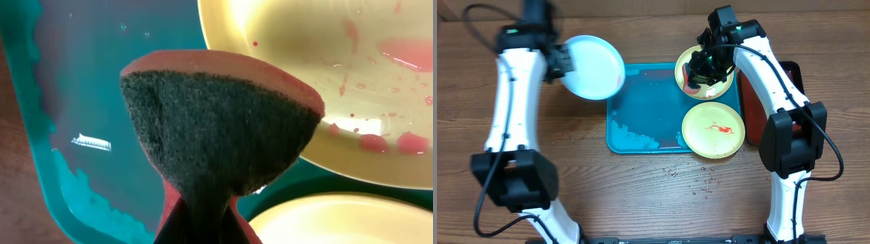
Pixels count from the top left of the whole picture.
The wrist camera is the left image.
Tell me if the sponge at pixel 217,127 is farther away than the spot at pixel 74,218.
No.
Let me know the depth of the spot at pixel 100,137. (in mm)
268
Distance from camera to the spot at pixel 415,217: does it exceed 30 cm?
No.
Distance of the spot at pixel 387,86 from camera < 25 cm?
Yes.
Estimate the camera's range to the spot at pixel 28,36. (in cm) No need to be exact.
26
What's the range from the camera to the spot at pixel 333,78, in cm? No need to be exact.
16
